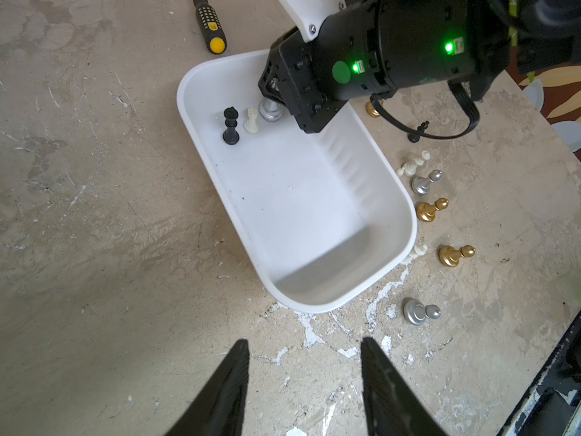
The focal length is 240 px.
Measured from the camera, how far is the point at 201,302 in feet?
0.762

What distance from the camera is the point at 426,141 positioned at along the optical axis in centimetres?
35.8

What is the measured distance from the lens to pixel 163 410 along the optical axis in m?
0.203

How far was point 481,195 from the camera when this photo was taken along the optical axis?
1.134 feet

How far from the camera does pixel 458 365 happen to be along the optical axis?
0.258m

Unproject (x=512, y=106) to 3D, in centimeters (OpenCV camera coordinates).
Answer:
(43.1, -20.2, 43.7)

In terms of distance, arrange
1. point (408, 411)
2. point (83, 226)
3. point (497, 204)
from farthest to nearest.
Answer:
1. point (497, 204)
2. point (83, 226)
3. point (408, 411)

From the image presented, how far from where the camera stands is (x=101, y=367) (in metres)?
0.205

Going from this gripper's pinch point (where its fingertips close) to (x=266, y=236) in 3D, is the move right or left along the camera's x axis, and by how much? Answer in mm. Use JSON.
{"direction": "left", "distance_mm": 32}

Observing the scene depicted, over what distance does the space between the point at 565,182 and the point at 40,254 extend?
0.727m

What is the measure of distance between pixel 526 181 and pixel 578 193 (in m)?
0.122

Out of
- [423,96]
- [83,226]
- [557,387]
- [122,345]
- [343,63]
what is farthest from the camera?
[423,96]

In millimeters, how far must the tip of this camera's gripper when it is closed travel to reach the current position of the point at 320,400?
168

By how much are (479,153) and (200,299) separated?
1.474 feet

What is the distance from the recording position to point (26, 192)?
0.774 ft

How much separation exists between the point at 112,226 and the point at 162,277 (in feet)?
0.213

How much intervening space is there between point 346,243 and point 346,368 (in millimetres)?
117

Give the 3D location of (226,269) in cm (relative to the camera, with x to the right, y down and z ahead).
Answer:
(-6.2, 4.7, 24.5)

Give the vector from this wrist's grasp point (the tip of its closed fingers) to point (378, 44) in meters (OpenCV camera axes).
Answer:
(0.047, -0.149, 0.049)

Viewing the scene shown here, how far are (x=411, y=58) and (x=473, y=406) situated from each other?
321 mm

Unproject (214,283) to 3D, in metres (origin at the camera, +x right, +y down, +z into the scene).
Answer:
(-0.071, 0.058, 0.239)

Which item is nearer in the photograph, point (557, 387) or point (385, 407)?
point (385, 407)

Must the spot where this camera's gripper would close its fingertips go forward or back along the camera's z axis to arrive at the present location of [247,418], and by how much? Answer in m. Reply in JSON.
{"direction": "forward", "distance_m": 0.115}

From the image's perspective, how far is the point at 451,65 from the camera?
0.415 ft

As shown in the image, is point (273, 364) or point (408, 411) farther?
point (273, 364)

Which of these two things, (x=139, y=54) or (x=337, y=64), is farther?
(x=139, y=54)

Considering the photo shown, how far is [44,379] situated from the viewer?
197 mm
